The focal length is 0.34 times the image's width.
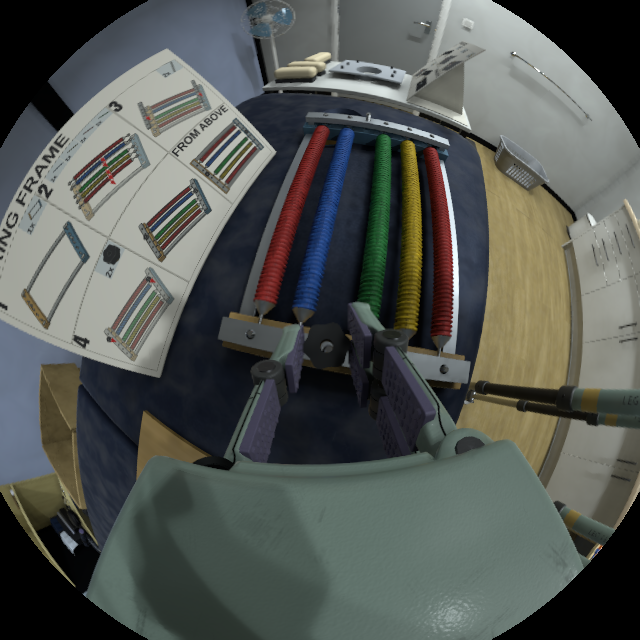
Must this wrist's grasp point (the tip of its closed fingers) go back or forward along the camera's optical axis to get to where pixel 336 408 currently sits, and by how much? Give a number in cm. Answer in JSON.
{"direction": "forward", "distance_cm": 11.0}

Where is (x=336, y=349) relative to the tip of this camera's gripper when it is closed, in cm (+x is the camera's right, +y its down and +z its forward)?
(0.6, 0.1, 0.6)

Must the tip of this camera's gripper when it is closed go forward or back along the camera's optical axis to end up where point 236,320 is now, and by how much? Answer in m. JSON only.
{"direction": "forward", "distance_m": 0.080}

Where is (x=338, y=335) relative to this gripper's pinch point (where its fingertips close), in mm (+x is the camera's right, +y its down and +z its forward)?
(7, -7, 8)

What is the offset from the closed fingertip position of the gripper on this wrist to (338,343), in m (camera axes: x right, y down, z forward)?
(0.007, -0.002, 0.007)

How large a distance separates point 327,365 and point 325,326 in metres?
0.025

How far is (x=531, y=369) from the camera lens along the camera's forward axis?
0.894 metres

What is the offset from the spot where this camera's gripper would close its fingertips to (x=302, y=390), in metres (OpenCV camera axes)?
(-0.024, 0.065, 0.115)

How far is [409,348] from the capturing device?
219 mm

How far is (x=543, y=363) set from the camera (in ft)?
2.929

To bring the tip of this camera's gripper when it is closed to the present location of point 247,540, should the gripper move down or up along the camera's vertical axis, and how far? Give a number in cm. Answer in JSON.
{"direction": "down", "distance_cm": 1.6}

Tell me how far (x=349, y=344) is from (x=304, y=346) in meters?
0.028

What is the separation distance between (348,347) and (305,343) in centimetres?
2.7

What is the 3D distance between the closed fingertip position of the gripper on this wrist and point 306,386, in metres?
0.131

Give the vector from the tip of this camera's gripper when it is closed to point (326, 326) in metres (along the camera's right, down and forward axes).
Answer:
(0.000, -0.013, 0.009)

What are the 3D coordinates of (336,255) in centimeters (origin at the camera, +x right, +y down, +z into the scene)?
(2.1, -8.3, 27.2)

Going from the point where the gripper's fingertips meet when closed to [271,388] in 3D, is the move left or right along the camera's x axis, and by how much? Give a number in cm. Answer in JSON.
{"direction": "left", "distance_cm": 2.4}

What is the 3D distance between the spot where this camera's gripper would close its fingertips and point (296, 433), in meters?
0.161

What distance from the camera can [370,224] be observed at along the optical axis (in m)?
0.238

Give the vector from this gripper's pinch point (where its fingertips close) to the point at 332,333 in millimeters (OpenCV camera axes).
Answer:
(4, -9, 8)
